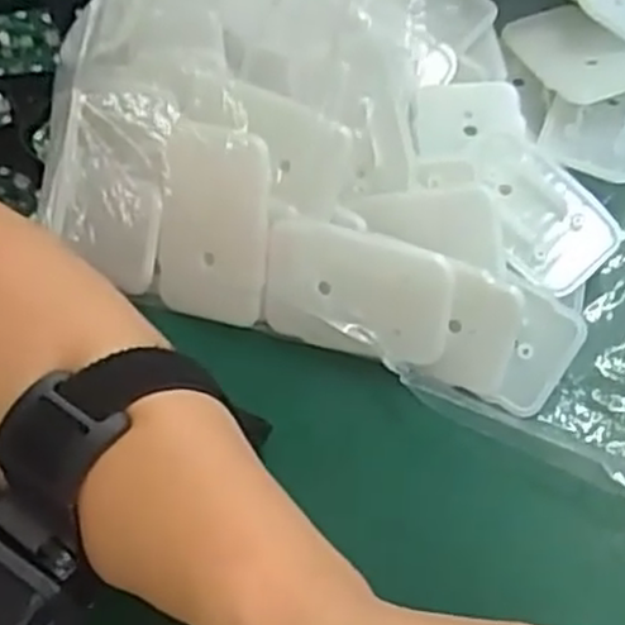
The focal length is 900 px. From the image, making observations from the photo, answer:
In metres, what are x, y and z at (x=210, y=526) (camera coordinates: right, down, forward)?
(-0.027, 0.057, 0.240)

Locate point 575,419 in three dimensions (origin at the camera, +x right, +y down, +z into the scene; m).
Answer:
(0.096, 0.039, 0.321)

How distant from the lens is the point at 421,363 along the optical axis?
33.0cm

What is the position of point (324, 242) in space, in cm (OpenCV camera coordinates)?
(0.5, -2.4, 33.0)

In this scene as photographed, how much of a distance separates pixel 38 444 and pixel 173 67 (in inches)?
6.25

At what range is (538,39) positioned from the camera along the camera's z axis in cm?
39.2

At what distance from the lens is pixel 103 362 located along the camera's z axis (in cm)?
28.6

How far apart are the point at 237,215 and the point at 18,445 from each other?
0.11 m

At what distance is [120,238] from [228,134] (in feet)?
0.24

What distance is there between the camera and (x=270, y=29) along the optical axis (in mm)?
373

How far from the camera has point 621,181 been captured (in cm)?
35.4

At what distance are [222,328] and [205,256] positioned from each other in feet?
0.09

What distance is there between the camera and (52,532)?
0.910 ft

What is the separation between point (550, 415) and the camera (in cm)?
32.3

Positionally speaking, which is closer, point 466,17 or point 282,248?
point 282,248

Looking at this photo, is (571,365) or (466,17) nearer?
(571,365)

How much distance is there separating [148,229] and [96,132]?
0.04 metres

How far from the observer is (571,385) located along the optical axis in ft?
1.06

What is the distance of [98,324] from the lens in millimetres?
294
